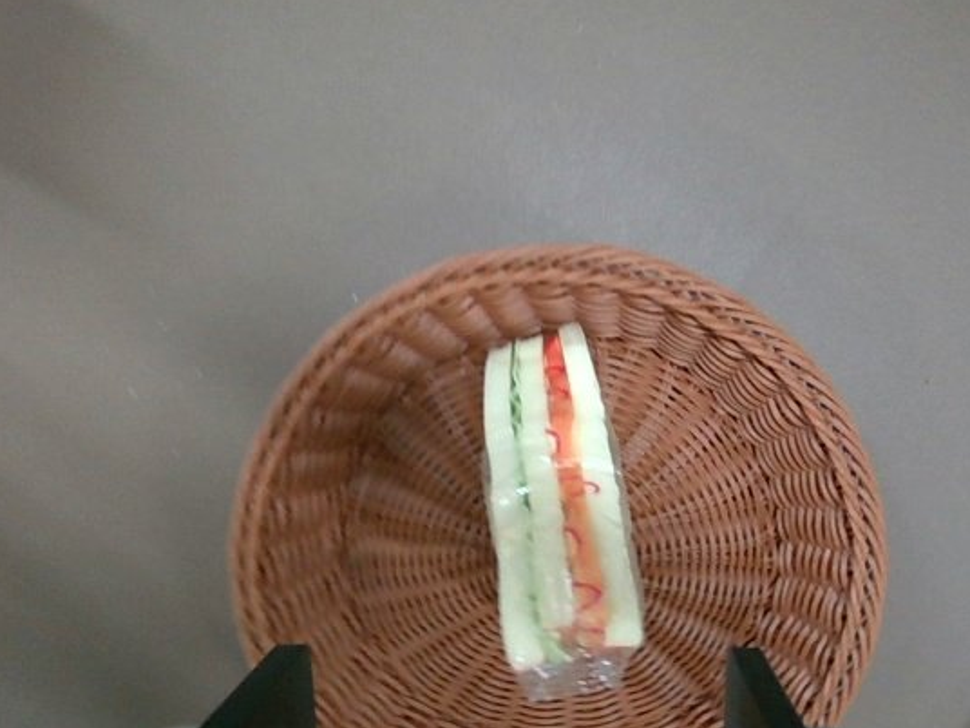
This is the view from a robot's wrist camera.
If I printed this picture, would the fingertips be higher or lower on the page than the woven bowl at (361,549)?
In the picture, the fingertips appear lower than the woven bowl at (361,549).
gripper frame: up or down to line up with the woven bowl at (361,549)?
In the gripper's own frame, pointing straight at the woven bowl at (361,549) requires the gripper to move down.
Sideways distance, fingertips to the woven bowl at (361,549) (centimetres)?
The left/right displacement of the woven bowl at (361,549) relative to the tool tip is 9.6 centimetres to the left.
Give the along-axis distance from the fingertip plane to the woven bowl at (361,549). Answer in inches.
Moving straight along its axis, the tool tip reaches the level of the woven bowl at (361,549) after 7.4 inches.
